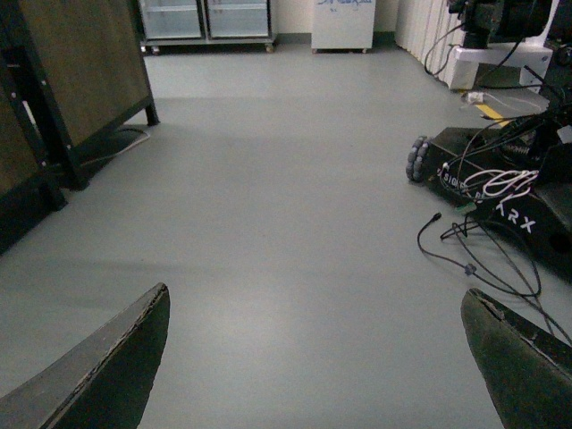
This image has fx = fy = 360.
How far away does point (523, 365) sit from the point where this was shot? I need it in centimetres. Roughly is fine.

It's 8 cm away.

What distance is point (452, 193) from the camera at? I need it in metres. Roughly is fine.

Maybe 1.04 m.

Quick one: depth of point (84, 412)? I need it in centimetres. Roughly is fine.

Looks like 6 cm.

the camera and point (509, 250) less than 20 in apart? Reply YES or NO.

NO

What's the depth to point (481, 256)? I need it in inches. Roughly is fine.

Maybe 35 in.

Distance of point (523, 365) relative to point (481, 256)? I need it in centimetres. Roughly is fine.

Somewhere around 92 cm.

